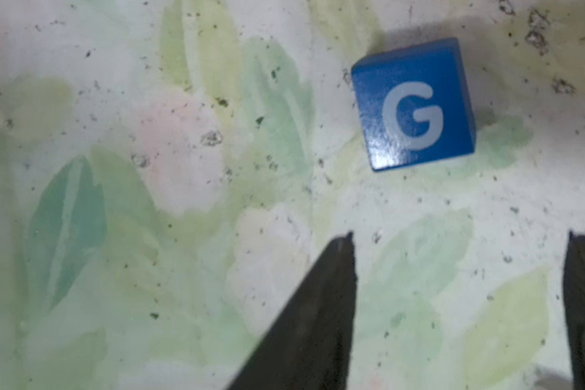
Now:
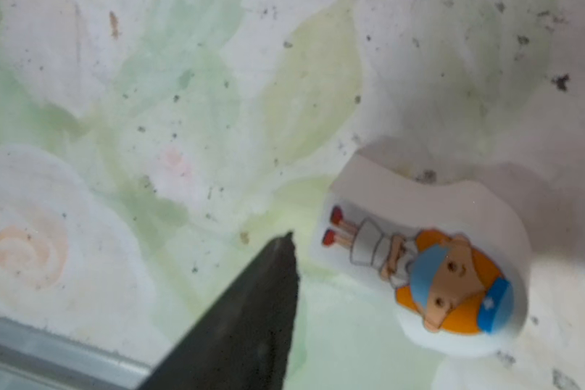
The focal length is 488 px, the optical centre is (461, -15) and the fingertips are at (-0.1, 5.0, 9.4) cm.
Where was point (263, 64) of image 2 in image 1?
[467, 312]
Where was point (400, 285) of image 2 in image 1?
out of view
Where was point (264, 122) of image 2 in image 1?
[461, 356]
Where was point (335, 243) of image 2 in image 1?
out of view
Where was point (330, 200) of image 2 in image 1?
out of view
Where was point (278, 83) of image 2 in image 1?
[478, 327]
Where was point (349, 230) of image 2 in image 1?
out of view
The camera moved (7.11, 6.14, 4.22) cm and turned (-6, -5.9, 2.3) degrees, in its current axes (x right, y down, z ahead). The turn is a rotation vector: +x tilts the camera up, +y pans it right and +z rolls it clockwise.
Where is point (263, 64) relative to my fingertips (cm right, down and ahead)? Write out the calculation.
Match in image 1: (467, 312)
Lens distortion: small
With the camera's turn undone = (467, 312) rotated by (6, 5.9, -2.3) degrees = (527, 243)
Shift in x = 527 − 263 = 264 px
Pixels from centre = 527 − 461 = 66 px
Depth = (focal length × move right − pixels from centre × move ahead) / shift = (488 × 7.11 − 66 × 4.22) / 264 = (3469.68 − 278.52) / 264 = 3191.16 / 264 = 12.1 cm
Right of the camera ≈ -4.9 cm
Down from the camera ≈ 1.8 cm
Offset = (right, down, depth) − fingertips = (-4.9, 1.8, 12.1) − (-0.1, 5.0, 9.4) = (-4.8, -3.2, 2.7) cm
Is that point where the fingertips would close? no
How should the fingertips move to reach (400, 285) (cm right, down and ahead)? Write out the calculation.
Match in image 1: out of view, so can't triangulate
Estimated depth ≈ 10.7 cm
Right of the camera ≈ -1.3 cm
Down from the camera ≈ 6.1 cm
Offset = (right, down, depth) − fingertips = (-1.3, 6.1, 10.7) − (-0.1, 5.0, 9.4) = (-1.2, 1.1, 1.3) cm
Is that point where the fingertips would close? maybe
